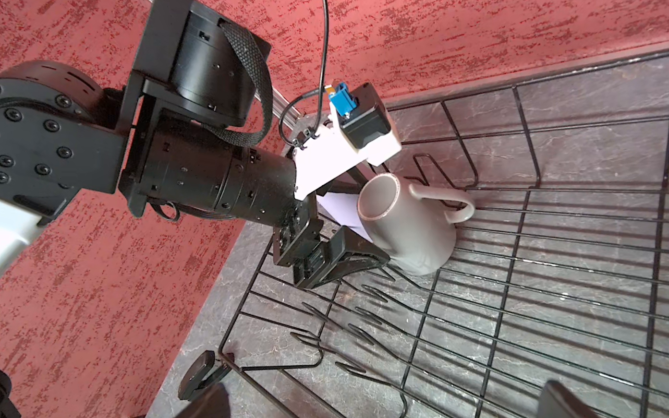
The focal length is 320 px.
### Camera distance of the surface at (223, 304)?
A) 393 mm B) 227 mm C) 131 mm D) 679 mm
D

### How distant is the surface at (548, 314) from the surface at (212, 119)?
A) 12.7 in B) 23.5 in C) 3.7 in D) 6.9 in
A

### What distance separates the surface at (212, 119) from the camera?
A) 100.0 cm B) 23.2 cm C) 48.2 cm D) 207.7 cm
B

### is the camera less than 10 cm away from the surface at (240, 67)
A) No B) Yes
A

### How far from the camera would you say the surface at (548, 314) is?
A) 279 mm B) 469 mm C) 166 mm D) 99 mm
A

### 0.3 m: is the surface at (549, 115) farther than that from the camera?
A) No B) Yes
B

